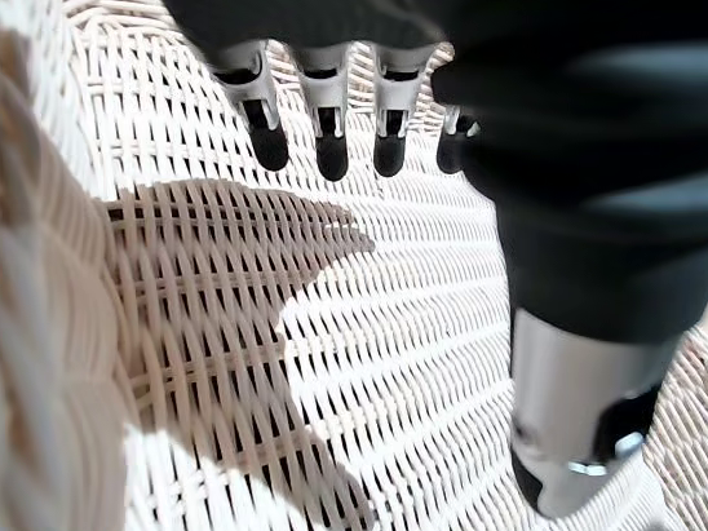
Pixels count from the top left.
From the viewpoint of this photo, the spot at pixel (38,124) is 0.093m away.
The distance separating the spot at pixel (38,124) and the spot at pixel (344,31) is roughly 0.074m.
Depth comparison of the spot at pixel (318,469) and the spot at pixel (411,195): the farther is the spot at pixel (411,195).
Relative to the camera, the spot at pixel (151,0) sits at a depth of 0.171m.
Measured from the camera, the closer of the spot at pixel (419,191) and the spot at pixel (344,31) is the spot at pixel (344,31).
